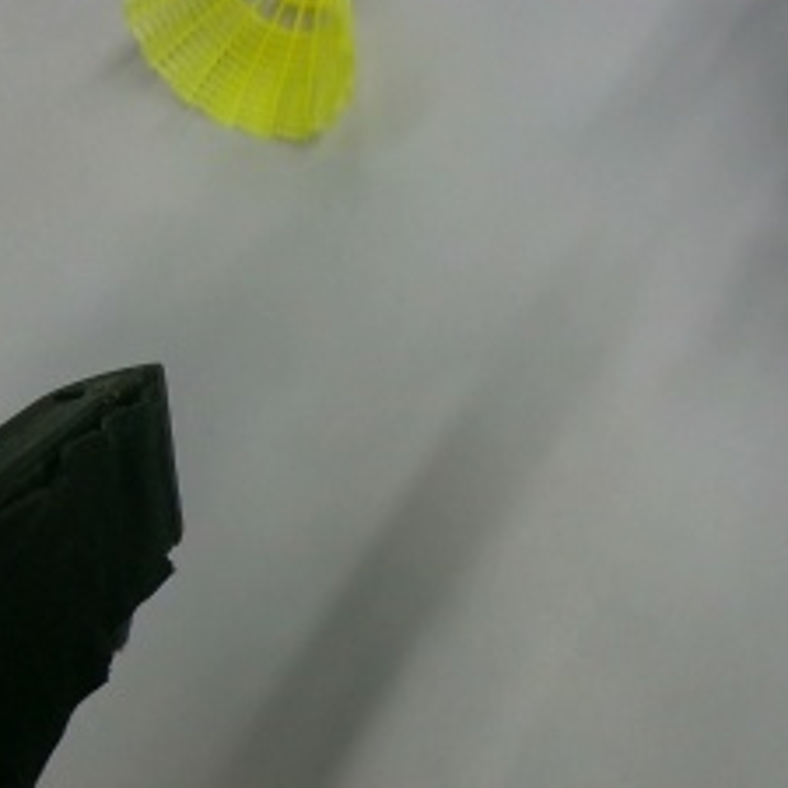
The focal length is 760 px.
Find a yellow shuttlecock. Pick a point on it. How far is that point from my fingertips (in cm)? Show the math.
Where the fingertips would meet: at (548, 411), depth ≈ 11.2 cm
Yellow shuttlecock: at (239, 22), depth ≈ 22.9 cm
Forward = object depth - fingertip depth = 22.9 - 11.2 = 11.7 cm
Right of the fingertips ≈ -8.2 cm
Down from the fingertips ≈ -11.1 cm
Straight-line distance = sqrt(forward^2 + right^2 + down^2) = sqrt(11.7^2 + (-8.2)^2 + (-11.1)^2) = 18.1 cm
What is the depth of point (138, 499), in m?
0.081
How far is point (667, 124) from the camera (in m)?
0.248
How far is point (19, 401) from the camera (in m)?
0.200
